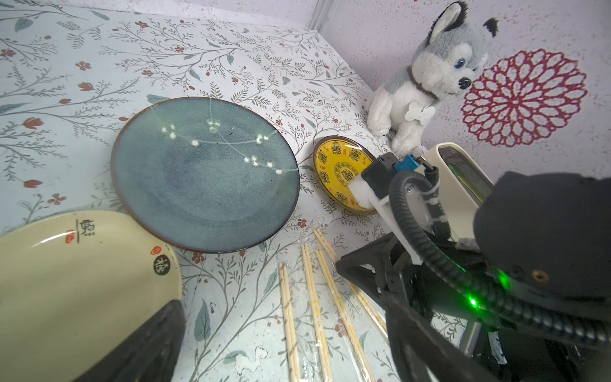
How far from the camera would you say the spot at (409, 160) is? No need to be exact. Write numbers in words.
One hundred ninety-three millimetres.

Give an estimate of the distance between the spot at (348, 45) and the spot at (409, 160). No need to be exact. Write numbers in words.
Six hundred twenty-eight millimetres.

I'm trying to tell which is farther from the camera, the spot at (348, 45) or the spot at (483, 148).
The spot at (348, 45).

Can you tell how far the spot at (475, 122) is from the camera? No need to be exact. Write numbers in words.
Four hundred ninety-nine millimetres.

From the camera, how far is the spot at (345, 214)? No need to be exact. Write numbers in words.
Three hundred twenty millimetres.

